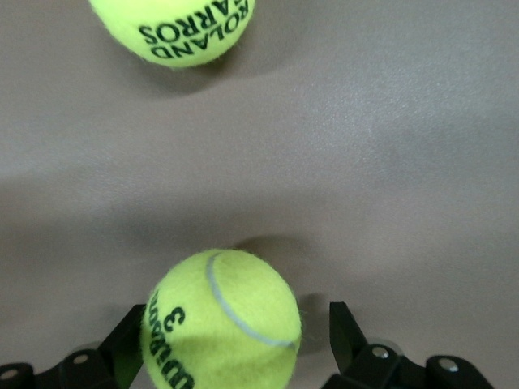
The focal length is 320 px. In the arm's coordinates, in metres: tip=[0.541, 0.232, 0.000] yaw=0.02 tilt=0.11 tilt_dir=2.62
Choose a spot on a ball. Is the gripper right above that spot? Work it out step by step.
Ball: pixel (220, 325)
Spot straight below the gripper: (240, 309)
Gap right in the image ≈ 0.002 m
Gap up in the image ≈ 0.018 m, after correcting for the viewing angle (in raw pixels, the point is below the landing spot)
Image right, in the arm's axes = (cos(yaw), sin(yaw)) = (cos(0.02), sin(0.02)) = (1.000, 0.020)
Image up, in the arm's axes = (-sin(yaw), cos(yaw)) = (-0.020, 1.000)
Move = gap right · image right + gap up · image up = 0.002 · (1.000, 0.020) + 0.018 · (-0.020, 1.000) = (0.002, 0.018) m
New position = tip + move = (0.541, 0.232) + (0.002, 0.018) = (0.543, 0.250) m
Distance to move = √(0.002² + 0.018²) = 0.018 m
Lined up (within 0.02 m)? 0.018 < 0.02, so yes
